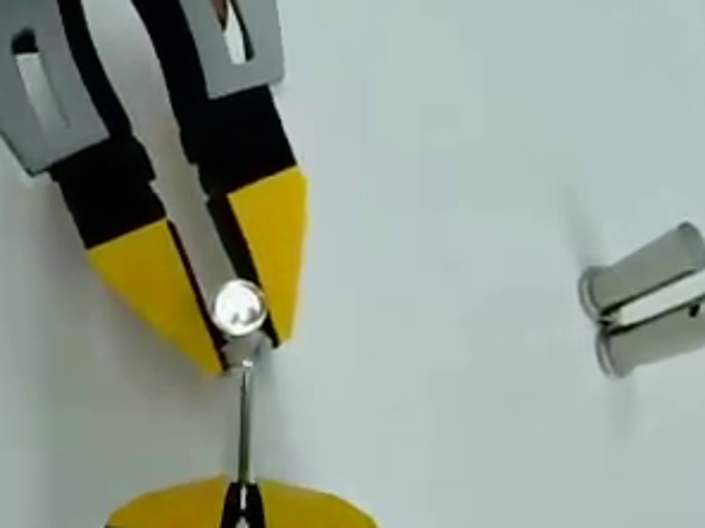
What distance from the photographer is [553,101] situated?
256 mm

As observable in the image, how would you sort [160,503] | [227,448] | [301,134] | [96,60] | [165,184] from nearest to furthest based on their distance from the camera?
[160,503] < [96,60] < [227,448] < [165,184] < [301,134]

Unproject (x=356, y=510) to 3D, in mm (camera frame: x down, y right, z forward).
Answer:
(50, 3, 95)

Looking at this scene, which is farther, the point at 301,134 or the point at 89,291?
the point at 301,134

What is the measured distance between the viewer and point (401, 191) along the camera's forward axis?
0.212 metres

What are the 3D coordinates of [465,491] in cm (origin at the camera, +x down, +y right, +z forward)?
(8.4, 4.7, 17.6)

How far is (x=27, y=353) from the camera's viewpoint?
0.509ft

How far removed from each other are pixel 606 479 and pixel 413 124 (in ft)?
0.596

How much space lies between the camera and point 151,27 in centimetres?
11.5

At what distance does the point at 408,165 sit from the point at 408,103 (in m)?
0.035

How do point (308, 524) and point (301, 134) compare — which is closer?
point (308, 524)

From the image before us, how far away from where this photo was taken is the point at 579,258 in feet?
0.732

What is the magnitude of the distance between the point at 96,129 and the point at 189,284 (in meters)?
0.043

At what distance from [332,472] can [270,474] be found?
0.071ft

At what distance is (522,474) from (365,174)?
0.139 m

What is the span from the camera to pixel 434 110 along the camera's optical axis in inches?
9.14

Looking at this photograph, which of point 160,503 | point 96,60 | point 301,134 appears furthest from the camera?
point 301,134

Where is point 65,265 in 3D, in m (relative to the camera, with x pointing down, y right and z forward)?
(0.000, -0.108, 0.169)

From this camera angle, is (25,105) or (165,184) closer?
(25,105)

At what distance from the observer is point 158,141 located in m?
0.196

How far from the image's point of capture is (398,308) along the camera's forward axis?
19.4cm

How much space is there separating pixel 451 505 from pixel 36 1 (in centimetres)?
20.5

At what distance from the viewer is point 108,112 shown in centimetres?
10.4
